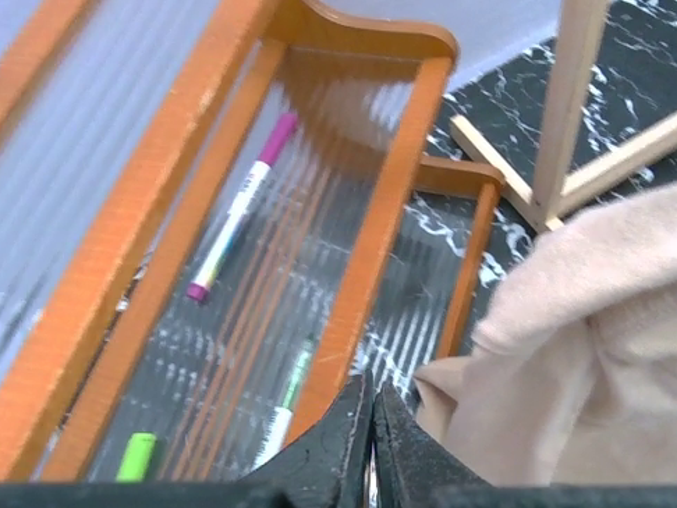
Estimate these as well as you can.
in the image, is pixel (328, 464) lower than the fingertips Yes.
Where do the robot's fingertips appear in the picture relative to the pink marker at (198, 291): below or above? Below.
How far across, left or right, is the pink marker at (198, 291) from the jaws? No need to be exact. 11 cm to the left.
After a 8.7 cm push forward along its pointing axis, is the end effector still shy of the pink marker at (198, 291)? Yes.
